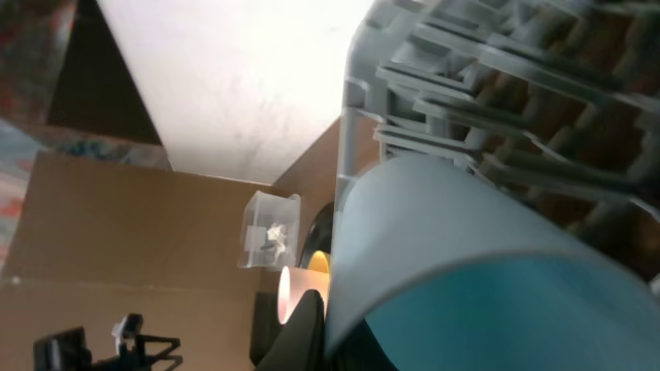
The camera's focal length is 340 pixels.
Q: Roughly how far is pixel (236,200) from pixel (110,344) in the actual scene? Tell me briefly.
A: Looks like 60.5 cm.
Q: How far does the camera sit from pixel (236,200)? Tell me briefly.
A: About 126.8 cm.
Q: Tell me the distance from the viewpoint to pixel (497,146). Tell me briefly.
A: Around 24.5 cm.
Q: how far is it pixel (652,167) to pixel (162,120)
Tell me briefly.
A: The distance is about 79.6 cm.
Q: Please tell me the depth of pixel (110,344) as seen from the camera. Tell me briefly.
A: Depth: 105.0 cm.
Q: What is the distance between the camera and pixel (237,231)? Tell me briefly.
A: That's 124.9 cm.
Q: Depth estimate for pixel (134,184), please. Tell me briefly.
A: Somewhere near 114.8 cm.
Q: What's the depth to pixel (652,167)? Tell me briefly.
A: The depth is 15.0 cm.
